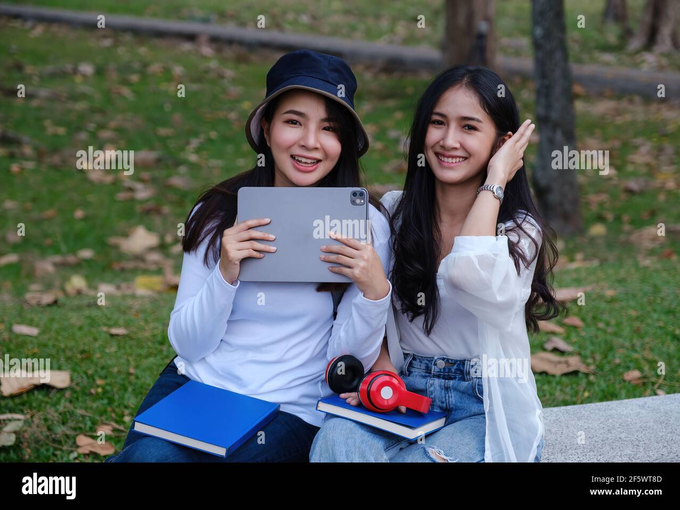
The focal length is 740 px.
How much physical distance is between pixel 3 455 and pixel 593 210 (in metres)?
6.03

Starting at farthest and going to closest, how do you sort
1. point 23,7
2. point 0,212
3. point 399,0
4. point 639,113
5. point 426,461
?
1. point 399,0
2. point 23,7
3. point 639,113
4. point 0,212
5. point 426,461

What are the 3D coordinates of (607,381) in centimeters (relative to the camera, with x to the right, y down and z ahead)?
(138, 65, 384)

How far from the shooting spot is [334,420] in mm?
2275

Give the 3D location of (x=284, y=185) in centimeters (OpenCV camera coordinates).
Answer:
(-20, -25, 269)

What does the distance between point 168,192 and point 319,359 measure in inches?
209

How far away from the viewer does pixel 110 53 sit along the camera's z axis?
11.8m

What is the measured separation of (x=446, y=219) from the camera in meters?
2.65

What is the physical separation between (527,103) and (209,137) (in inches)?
181

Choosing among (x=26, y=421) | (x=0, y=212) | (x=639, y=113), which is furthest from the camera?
(x=639, y=113)

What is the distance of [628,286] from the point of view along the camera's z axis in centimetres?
510

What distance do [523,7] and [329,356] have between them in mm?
18214

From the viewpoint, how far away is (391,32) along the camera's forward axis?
53.3ft

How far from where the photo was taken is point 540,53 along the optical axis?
22.5ft

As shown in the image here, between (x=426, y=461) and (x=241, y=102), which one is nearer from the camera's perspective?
(x=426, y=461)

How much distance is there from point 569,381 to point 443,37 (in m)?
7.69

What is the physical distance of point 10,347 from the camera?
3995 millimetres

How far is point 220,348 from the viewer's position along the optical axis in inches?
99.2

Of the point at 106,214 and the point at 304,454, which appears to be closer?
the point at 304,454

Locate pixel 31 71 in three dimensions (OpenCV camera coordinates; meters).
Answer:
(-4.29, -2.54, 10.32)

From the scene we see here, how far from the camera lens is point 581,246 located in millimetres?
6655

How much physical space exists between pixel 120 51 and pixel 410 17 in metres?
7.89

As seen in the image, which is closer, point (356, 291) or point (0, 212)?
point (356, 291)
